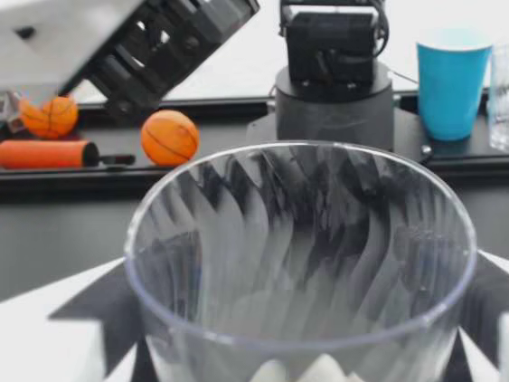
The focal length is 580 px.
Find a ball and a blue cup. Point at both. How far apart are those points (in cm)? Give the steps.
Ball: pixel (169, 135), depth ≈ 62.2 cm
Blue cup: pixel (453, 54), depth ≈ 60.3 cm
Difference across the image ≈ 31.2 cm
Depth difference = 62.2 - 60.3 = 1.9 cm
Total distance = √(difference across the image² + depth difference²) = √(31.2² + 1.9²) = 31.3 cm
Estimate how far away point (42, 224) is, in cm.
57.1
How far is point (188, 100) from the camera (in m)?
0.753
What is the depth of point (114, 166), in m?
0.626
